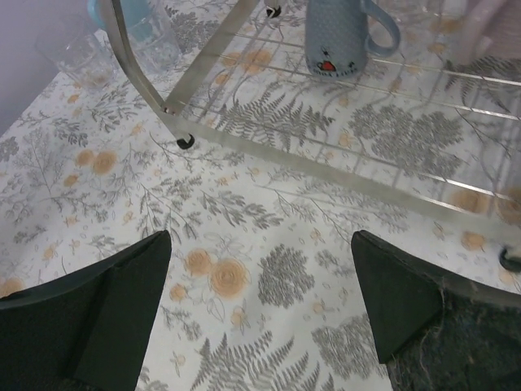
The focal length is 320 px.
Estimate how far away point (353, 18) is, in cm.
29.1
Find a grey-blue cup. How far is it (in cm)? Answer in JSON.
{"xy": [339, 45], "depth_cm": 30.9}
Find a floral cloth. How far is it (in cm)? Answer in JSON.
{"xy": [261, 311], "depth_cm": 31.1}
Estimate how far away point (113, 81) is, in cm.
53.0
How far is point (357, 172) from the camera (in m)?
0.350
